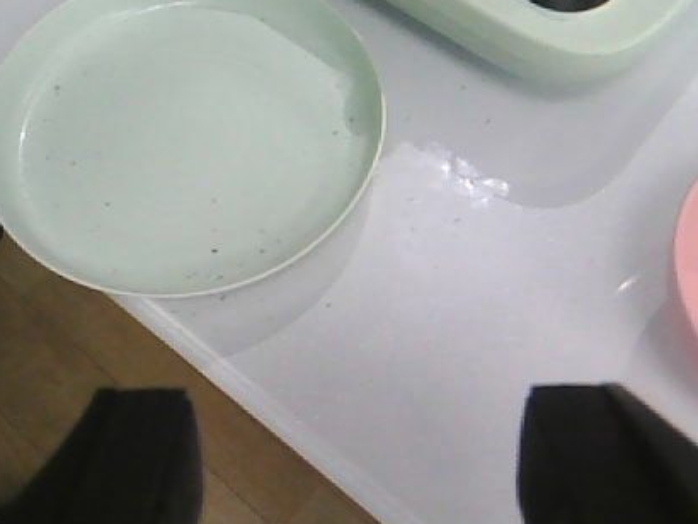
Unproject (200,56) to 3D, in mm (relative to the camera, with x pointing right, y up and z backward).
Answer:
(-75, 103, -416)

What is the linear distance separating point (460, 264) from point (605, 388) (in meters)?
0.26

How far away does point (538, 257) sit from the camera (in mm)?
376

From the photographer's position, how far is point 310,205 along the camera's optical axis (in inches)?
14.90

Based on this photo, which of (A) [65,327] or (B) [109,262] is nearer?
(B) [109,262]

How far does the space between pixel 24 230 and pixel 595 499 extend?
32.3 centimetres

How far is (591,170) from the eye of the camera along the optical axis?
0.40 m

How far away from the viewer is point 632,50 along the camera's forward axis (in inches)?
14.03

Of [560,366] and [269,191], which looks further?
[269,191]

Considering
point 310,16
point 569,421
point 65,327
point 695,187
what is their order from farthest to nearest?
point 65,327, point 310,16, point 695,187, point 569,421

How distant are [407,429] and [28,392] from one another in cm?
94.5

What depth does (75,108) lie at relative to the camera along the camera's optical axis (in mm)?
405

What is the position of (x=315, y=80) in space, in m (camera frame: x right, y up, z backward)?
(-0.016, 0.089, -0.409)

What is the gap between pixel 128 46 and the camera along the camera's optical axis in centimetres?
42.0

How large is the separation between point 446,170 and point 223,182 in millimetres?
104

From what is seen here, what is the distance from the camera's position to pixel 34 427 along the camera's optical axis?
3.738ft

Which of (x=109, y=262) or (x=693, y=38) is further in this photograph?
(x=693, y=38)

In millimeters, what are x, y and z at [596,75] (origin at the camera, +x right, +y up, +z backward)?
(109, 82, -367)

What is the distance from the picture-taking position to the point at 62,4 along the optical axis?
16.07 inches

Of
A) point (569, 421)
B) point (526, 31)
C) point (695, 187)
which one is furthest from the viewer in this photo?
point (526, 31)

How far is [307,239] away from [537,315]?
105 millimetres

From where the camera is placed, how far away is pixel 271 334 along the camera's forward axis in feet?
1.18

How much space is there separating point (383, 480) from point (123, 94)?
221 millimetres
